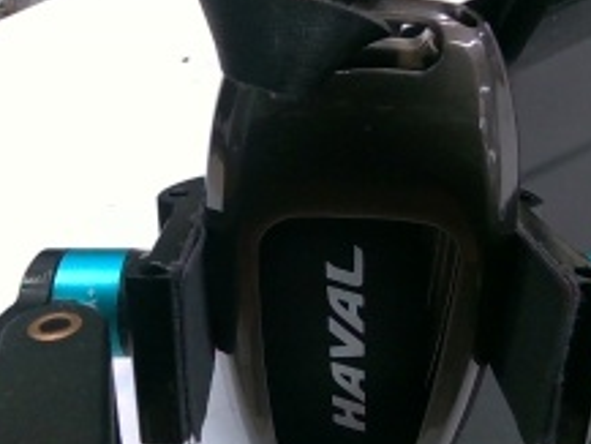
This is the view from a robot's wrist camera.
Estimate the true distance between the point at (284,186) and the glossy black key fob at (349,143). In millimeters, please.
~10 mm
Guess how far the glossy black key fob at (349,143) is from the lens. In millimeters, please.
~75 mm
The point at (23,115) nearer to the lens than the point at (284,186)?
nope
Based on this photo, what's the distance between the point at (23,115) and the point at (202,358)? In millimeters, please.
~216 mm
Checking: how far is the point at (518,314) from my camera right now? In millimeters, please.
~80 mm
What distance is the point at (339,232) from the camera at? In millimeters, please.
~78 mm
